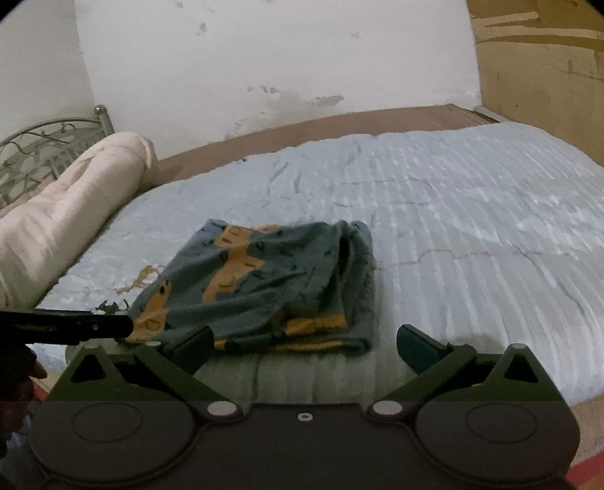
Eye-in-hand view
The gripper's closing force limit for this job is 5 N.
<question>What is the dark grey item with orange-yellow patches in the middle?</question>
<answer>A folded piece of fabric</answer>
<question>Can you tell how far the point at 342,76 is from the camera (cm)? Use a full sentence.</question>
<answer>The point at 342,76 appears at a camera distance of 118.5 cm.</answer>
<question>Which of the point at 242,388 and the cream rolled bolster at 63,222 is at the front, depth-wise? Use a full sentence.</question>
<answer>Between the point at 242,388 and the cream rolled bolster at 63,222, the lens is nearest to the point at 242,388.</answer>
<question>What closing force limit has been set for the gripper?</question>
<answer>The gripper's closing force limit is 5 N.</answer>
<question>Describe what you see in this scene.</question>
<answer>A folded piece of dark grey fabric with orange-yellow patterns lies on a bed with a pale, ribbed cover. A cream-coloured roll rests on the left by a metal frame, and a white wall with peeling paint is behind the bed. Dark gripper fingers show at the bottom of the view.</answer>
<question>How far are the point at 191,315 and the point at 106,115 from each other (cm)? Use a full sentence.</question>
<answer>From the point at 191,315 to the point at 106,115 it is 205.3 cm.</answer>
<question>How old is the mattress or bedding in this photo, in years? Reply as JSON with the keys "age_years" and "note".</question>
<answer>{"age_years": null, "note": "The age can't be told from the photo."}</answer>
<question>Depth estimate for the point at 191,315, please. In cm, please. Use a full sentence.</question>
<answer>Relative to the camera, the point at 191,315 sits at a depth of 21.8 cm.</answer>
